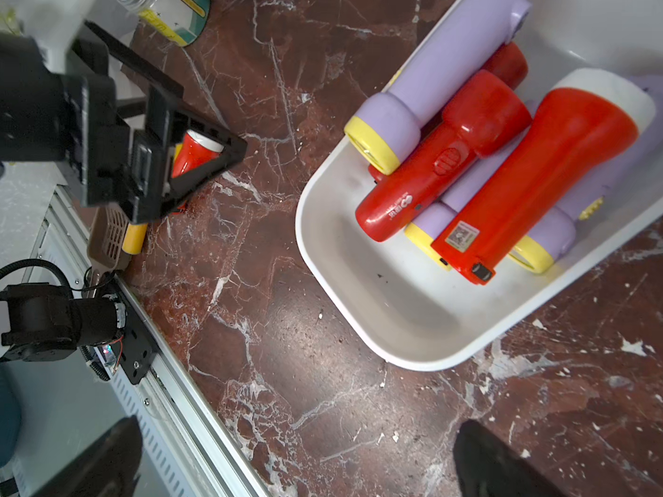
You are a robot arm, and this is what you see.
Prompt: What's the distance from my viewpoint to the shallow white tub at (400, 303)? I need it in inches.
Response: 11.4

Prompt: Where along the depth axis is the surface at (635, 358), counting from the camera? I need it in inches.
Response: 9.1

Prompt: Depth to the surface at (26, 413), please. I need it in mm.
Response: 562

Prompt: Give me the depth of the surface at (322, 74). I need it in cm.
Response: 34.0

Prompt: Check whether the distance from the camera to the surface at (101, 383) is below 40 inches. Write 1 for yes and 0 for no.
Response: 1

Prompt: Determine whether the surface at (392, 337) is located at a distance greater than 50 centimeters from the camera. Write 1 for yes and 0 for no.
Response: 0

